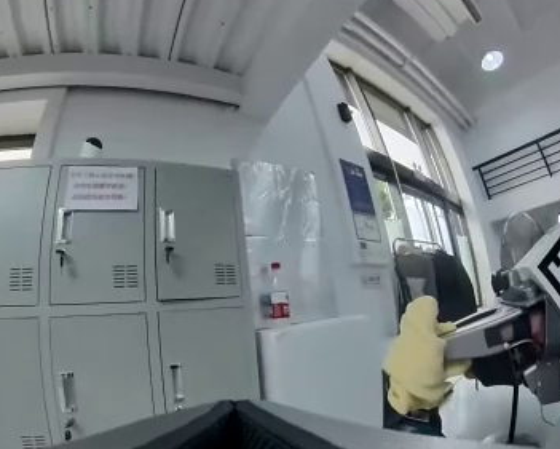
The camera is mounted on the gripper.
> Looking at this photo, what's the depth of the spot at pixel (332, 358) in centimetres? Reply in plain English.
Estimated at 75 centimetres.
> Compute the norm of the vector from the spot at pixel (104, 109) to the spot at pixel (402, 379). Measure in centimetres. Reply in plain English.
Close to 171 centimetres.
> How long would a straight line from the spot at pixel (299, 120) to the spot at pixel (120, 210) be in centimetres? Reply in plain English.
172 centimetres or so.
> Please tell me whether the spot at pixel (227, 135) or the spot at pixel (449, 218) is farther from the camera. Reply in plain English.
It's the spot at pixel (449, 218).
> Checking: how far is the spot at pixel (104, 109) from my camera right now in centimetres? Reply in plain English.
The spot at pixel (104, 109) sits about 117 centimetres away.
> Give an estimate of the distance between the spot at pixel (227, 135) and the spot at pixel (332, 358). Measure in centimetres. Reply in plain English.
It comes to 141 centimetres.
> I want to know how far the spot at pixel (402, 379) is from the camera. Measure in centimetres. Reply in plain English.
I'd estimate 20 centimetres.
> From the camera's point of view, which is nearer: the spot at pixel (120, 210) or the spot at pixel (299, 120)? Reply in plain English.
The nearer one is the spot at pixel (120, 210).
